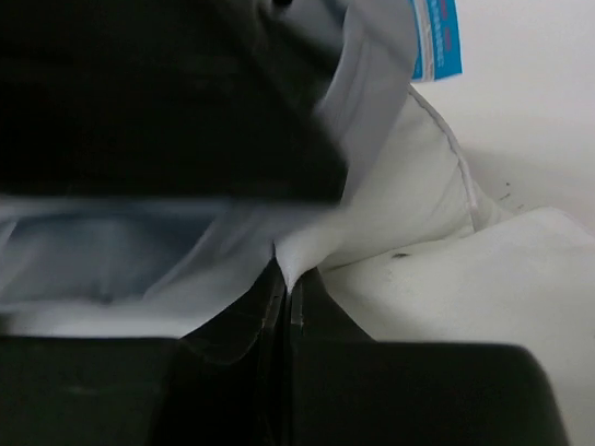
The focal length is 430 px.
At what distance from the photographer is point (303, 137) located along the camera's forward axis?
0.325ft

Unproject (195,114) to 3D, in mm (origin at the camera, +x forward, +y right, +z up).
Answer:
(93, -22, 24)

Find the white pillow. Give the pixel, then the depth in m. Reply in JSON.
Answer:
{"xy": [421, 191], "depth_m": 0.159}

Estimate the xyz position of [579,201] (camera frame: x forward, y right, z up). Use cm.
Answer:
(33.8, 22.9, 1.7)

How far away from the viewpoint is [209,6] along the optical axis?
0.280 ft

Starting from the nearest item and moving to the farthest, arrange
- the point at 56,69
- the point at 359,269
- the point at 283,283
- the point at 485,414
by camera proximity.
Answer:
the point at 485,414, the point at 56,69, the point at 283,283, the point at 359,269

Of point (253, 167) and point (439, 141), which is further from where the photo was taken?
point (439, 141)

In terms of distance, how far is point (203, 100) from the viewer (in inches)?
3.63

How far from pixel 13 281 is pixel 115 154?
0.285 feet

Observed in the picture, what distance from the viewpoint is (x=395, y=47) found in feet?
0.388

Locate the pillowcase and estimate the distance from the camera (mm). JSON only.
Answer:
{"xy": [170, 246], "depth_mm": 138}

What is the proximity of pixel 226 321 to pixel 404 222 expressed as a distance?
0.089 m

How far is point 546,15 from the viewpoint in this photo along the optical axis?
377 millimetres

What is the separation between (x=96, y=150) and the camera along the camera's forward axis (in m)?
0.091

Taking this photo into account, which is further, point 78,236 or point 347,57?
point 78,236

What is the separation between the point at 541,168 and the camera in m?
0.350

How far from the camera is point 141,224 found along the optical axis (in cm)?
13.9

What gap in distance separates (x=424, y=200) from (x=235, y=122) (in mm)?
90

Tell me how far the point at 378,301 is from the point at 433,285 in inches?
0.88

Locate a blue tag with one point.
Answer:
(432, 16)
